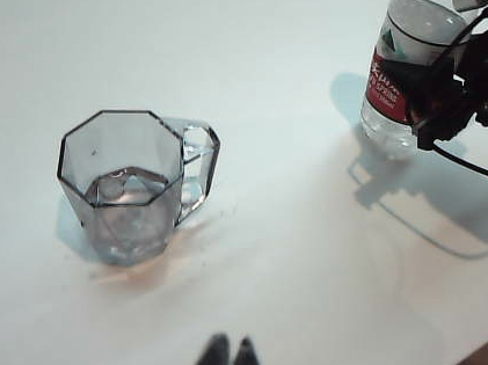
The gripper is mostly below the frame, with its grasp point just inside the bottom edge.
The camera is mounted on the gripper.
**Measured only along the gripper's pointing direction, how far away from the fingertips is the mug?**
Around 29.2 cm forward.

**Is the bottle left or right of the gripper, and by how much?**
About 10.9 cm to the right, I think.

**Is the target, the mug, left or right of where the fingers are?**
The mug? left.

